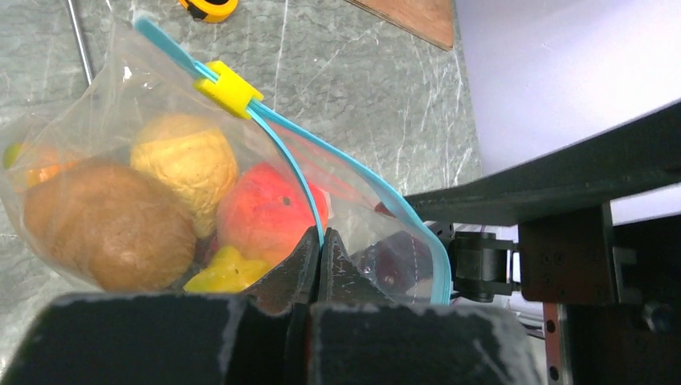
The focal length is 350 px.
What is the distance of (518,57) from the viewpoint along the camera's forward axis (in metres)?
0.62

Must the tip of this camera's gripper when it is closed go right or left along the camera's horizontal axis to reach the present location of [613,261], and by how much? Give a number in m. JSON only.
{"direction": "right", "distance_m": 0.110}

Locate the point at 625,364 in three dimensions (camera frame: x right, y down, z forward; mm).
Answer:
(109, 65, 131)

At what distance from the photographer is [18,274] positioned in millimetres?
240

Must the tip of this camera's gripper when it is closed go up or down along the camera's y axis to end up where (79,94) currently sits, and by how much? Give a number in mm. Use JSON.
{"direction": "up", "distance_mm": 95}

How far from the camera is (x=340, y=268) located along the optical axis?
9.7cm

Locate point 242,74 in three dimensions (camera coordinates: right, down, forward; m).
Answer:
(-0.101, -0.125, 0.359)

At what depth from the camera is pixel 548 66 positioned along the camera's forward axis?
59.0cm

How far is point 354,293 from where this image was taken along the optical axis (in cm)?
8.0

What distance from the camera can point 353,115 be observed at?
0.47m

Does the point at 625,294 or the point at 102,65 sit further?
the point at 102,65

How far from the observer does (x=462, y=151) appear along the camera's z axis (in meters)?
0.66

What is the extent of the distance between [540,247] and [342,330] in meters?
0.16

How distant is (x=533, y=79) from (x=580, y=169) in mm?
592

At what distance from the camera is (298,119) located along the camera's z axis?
405 mm

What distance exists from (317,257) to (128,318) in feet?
0.25

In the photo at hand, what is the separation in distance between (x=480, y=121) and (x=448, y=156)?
0.475ft

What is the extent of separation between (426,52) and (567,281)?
52.3 cm

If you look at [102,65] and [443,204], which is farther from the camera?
[102,65]

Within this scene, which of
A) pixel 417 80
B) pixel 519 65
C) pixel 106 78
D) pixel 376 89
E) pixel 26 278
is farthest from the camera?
pixel 519 65

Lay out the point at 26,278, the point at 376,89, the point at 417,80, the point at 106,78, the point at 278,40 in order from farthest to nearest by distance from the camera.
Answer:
the point at 417,80 > the point at 376,89 > the point at 278,40 > the point at 106,78 > the point at 26,278

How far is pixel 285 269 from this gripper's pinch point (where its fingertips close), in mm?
54

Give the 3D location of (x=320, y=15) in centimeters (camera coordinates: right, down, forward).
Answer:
(-2.4, -22.5, 43.3)

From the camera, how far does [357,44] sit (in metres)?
0.47

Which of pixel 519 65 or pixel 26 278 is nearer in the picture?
pixel 26 278

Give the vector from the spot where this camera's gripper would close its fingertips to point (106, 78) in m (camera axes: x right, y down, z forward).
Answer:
(-0.176, -0.108, 0.118)
